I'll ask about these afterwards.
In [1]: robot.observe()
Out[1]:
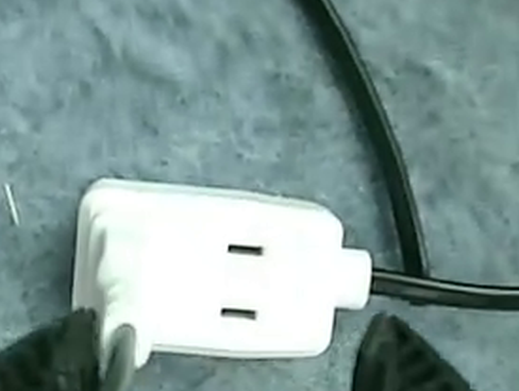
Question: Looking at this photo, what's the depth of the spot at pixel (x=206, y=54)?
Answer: Around 0.169m.

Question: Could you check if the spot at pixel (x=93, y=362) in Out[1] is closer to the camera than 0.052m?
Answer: No.

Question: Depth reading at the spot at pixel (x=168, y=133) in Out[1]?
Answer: Around 0.170m.

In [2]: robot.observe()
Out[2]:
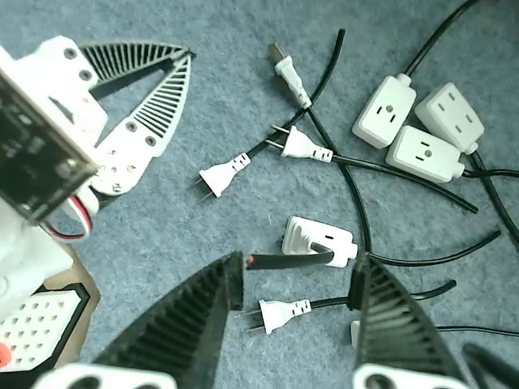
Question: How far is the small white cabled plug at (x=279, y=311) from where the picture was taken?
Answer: Around 0.277m.

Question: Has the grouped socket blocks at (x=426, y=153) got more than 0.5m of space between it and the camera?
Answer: No.

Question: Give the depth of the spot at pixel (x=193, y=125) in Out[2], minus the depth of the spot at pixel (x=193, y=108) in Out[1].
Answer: 0.116m.

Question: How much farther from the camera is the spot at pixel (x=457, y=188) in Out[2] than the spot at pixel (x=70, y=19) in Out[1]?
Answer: 0.137m.

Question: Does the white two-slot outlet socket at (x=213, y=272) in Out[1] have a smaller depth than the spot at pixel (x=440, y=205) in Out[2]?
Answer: Yes.

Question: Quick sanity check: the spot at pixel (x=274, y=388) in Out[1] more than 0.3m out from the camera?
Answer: No.

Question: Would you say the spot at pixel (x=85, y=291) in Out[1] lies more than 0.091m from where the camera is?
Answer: Yes.

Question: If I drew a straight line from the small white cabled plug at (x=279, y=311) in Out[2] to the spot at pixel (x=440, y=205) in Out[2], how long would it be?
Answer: Around 0.155m.

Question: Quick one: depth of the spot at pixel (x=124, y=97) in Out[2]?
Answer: Around 0.281m.

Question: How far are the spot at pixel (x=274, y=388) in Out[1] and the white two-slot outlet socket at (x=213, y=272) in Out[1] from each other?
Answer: Around 0.038m.

